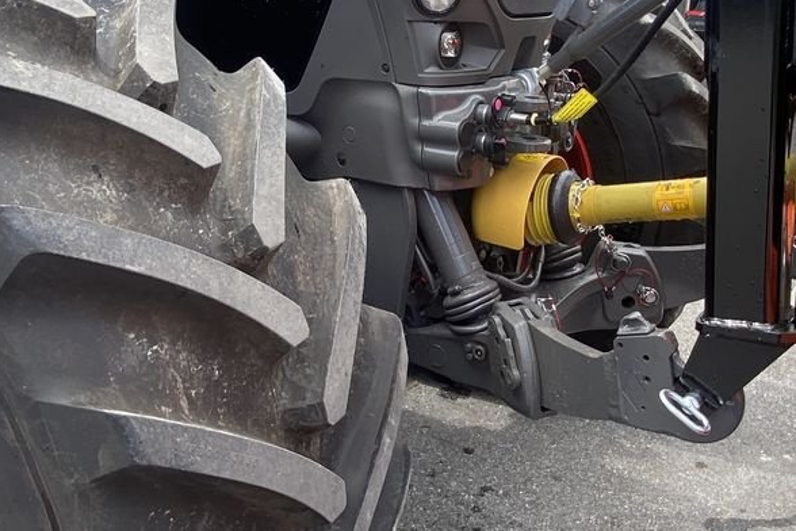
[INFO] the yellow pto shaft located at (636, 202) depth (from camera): 2.57m
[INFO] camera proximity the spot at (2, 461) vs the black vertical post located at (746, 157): the spot at (2, 461)
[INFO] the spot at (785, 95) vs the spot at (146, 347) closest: the spot at (146, 347)
